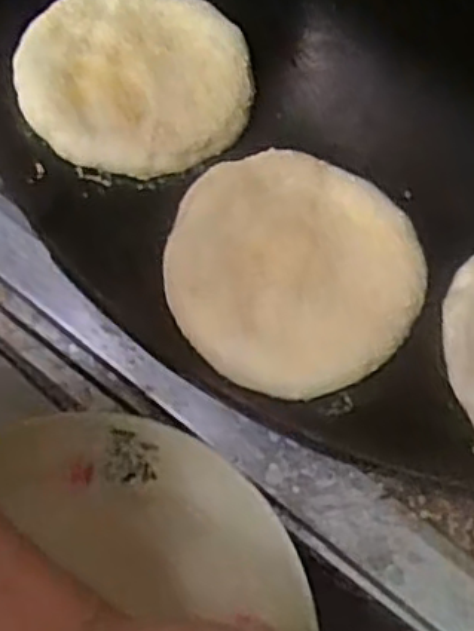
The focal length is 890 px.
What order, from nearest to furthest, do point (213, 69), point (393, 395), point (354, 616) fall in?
point (393, 395), point (213, 69), point (354, 616)

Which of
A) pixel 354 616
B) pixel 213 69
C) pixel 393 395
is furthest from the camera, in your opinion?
pixel 354 616

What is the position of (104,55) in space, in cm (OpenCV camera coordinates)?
(-8.6, -16.7, 55.6)

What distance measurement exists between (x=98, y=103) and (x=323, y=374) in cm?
21.4

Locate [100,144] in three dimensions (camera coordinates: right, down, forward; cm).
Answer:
(-8.3, -10.3, 52.8)

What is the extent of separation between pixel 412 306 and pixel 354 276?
0.118 feet

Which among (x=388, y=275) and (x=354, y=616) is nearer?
(x=388, y=275)

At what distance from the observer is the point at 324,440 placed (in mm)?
499

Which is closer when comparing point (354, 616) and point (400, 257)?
point (400, 257)

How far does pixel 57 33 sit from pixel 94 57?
29 mm

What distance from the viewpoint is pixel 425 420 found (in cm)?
49.0

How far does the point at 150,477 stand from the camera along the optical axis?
0.547 meters

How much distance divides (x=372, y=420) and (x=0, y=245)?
0.869 feet

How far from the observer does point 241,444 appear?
1.796 feet

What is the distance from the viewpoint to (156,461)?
548 millimetres

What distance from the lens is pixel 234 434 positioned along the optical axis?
0.547 metres

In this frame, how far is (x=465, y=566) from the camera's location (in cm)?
52.2

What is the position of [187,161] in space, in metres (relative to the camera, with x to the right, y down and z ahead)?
(-0.030, -0.093, 0.529)

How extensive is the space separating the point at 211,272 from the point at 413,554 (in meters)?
0.192

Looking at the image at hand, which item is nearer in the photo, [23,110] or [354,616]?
[23,110]

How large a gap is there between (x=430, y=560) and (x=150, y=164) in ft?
0.901

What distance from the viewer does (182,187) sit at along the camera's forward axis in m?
0.530

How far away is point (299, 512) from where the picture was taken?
20.98 inches
